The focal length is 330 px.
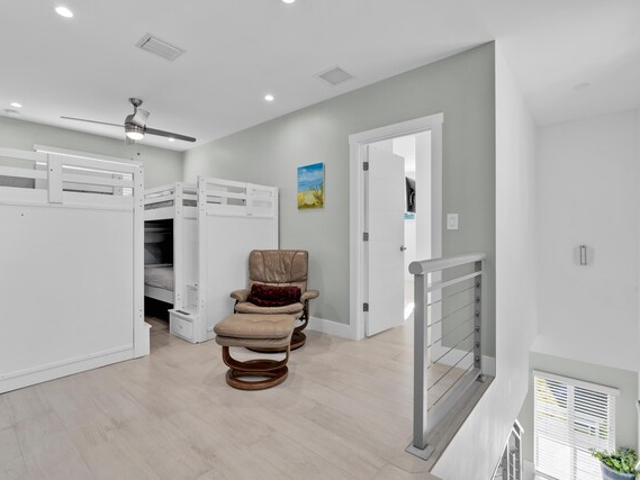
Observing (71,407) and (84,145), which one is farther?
(84,145)

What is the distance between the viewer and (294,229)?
4074mm

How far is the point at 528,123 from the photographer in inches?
149

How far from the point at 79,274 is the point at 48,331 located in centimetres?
44

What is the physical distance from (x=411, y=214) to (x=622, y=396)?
4424mm

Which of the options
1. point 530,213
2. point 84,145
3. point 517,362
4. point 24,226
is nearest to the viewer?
point 24,226

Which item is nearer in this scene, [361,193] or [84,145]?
[361,193]

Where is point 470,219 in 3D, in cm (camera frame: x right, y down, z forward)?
(123, -17, 271)

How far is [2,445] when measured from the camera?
5.55 ft

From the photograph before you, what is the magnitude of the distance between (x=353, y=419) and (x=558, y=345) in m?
3.82

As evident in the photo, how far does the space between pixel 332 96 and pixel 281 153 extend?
968 millimetres

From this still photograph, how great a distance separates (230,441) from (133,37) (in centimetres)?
297

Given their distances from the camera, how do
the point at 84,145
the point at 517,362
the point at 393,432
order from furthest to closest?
the point at 84,145
the point at 517,362
the point at 393,432

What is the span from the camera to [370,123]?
3.36 meters

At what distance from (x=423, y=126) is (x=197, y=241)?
8.18 ft

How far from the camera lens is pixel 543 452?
529 cm

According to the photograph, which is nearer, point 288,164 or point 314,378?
point 314,378

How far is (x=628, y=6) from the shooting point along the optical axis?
7.02 feet

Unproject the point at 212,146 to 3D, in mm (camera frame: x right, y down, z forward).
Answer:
(-1768, -1528, 5430)

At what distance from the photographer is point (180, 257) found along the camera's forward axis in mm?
3485

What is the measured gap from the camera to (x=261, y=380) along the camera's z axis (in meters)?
2.42

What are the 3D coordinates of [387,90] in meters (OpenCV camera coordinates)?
(0.66, -1.46, 3.24)

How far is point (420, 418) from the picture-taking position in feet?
5.35
